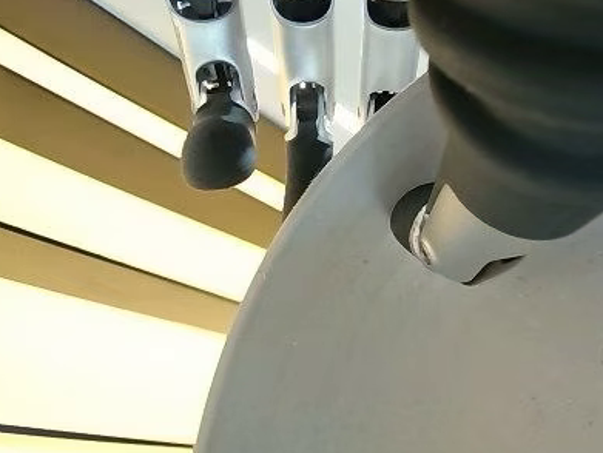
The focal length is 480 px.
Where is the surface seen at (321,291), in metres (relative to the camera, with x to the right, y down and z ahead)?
(0.004, 0.013, 0.099)

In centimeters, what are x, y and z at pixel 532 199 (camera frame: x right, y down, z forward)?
(2.9, -0.3, 5.9)

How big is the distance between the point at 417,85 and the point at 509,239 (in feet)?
0.099

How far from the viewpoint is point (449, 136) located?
61 millimetres

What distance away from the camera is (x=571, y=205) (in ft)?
0.190

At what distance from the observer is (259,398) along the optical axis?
98 mm

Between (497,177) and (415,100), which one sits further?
(415,100)

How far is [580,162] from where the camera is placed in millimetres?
52

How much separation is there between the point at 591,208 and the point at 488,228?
1.5 cm

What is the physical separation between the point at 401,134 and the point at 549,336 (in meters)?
0.055

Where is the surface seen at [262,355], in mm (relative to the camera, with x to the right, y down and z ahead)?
(-7, 25, 97)

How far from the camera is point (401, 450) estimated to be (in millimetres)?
102

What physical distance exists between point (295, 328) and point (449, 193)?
0.045 meters

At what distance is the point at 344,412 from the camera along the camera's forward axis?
4.04 inches

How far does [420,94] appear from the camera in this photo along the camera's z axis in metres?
0.082

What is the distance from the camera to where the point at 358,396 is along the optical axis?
0.103m

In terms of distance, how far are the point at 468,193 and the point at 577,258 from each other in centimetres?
5.3

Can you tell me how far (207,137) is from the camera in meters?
0.142

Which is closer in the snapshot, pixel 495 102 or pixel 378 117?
pixel 495 102

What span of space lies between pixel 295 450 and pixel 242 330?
0.028m

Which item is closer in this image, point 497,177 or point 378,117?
point 497,177
